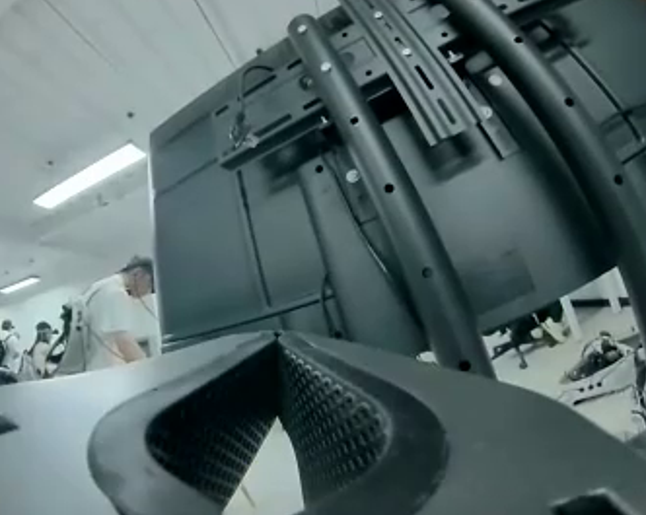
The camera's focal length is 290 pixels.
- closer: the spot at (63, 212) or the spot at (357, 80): The spot at (357, 80)
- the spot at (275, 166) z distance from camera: 49.4 centimetres
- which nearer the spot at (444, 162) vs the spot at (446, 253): The spot at (446, 253)
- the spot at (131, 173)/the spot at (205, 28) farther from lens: The spot at (131, 173)
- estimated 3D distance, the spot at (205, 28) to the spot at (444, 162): 190.1 centimetres
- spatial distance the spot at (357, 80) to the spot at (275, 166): 20.9 centimetres
